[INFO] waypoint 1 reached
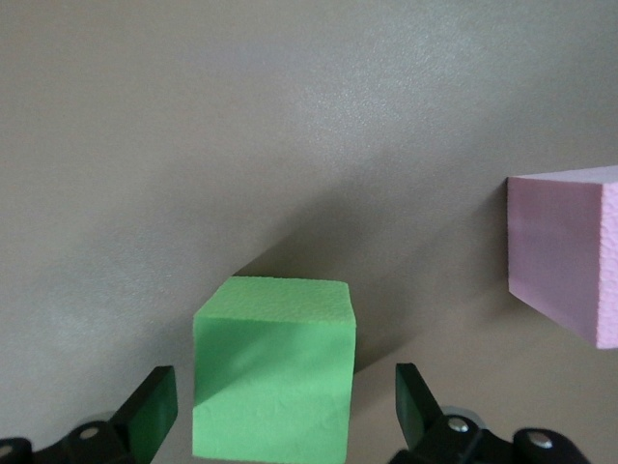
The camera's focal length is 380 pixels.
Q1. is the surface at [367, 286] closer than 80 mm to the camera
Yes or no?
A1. no

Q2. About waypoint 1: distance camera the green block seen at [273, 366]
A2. approx. 139 mm

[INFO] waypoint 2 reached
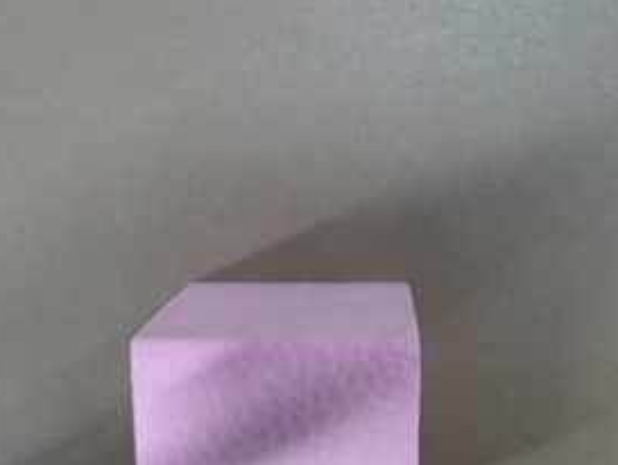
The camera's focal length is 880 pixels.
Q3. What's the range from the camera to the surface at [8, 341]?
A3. approx. 245 mm

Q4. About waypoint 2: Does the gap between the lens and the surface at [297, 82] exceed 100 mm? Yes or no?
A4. yes

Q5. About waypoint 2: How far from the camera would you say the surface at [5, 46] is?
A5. approx. 234 mm

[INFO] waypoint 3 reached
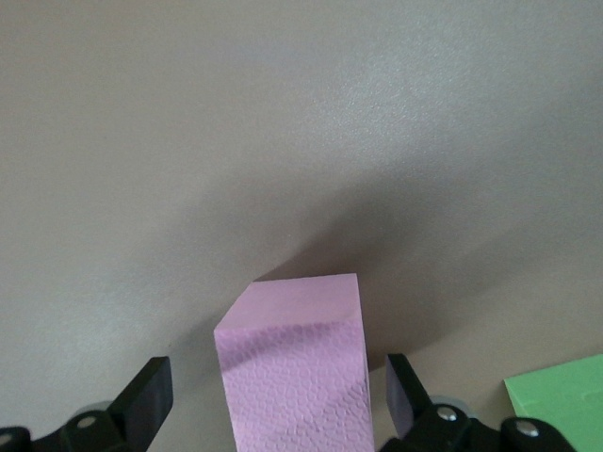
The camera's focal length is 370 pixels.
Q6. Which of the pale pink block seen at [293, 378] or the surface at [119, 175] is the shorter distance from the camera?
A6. the pale pink block seen at [293, 378]

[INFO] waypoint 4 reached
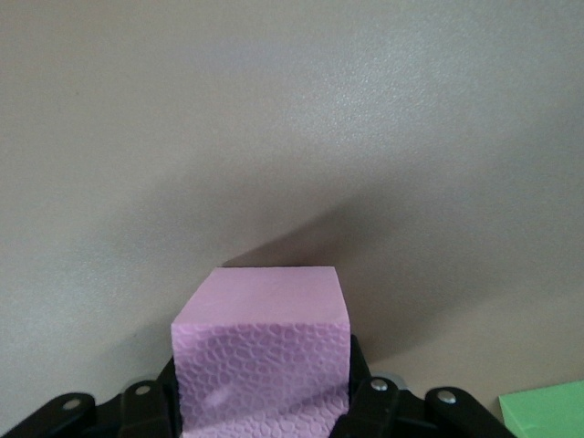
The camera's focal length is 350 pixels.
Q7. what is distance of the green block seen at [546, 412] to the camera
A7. approx. 162 mm

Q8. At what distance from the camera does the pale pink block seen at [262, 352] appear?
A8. approx. 117 mm

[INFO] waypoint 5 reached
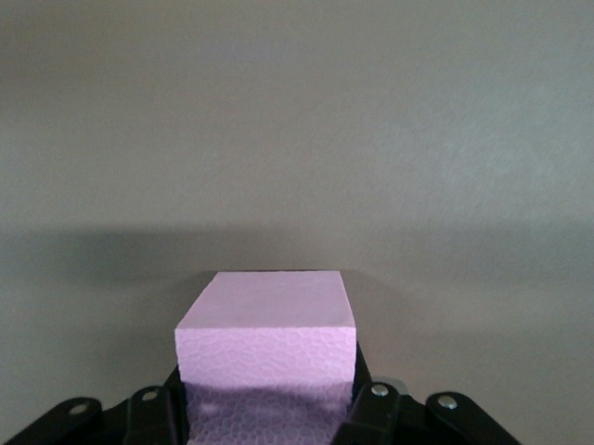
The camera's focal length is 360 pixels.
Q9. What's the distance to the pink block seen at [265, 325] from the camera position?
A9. approx. 119 mm

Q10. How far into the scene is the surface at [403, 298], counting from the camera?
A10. approx. 190 mm

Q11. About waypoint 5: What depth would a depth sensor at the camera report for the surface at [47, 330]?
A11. approx. 204 mm

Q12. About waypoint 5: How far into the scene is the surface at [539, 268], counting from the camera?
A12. approx. 184 mm

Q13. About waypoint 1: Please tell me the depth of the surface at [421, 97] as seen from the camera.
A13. approx. 178 mm

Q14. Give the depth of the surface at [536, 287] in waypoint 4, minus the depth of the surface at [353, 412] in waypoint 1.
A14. -45 mm

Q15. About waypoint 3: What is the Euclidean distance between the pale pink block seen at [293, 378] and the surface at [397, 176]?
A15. approx. 108 mm

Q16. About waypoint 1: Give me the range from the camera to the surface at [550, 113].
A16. approx. 178 mm

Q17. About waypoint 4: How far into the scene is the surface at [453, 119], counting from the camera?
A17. approx. 156 mm

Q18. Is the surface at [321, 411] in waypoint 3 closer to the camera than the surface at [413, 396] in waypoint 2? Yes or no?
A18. yes

